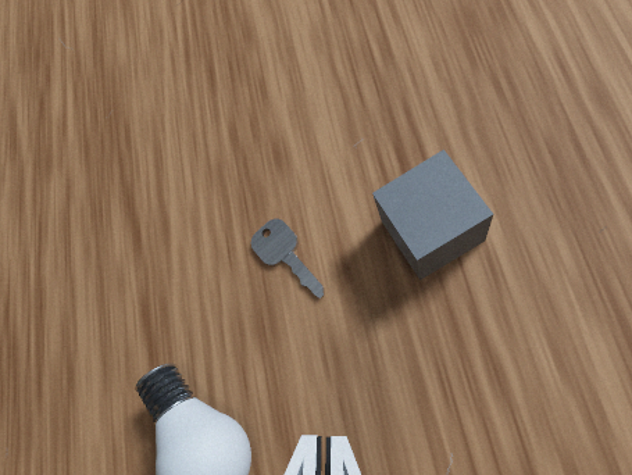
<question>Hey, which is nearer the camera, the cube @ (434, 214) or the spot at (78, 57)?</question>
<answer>The cube @ (434, 214).</answer>
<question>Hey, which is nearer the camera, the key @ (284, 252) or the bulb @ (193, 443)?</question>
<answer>The bulb.</answer>
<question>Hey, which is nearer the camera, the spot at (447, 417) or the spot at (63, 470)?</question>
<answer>The spot at (447, 417).</answer>
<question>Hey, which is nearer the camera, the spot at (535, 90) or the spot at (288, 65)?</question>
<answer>The spot at (535, 90).</answer>
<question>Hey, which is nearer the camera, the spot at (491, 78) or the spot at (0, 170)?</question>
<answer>The spot at (491, 78).</answer>
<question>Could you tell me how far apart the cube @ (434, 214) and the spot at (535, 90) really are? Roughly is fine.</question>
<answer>84 millimetres.</answer>
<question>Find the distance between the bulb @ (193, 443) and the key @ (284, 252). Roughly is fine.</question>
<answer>81 millimetres.</answer>
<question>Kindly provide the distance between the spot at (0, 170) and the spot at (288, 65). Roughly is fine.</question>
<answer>166 millimetres.</answer>
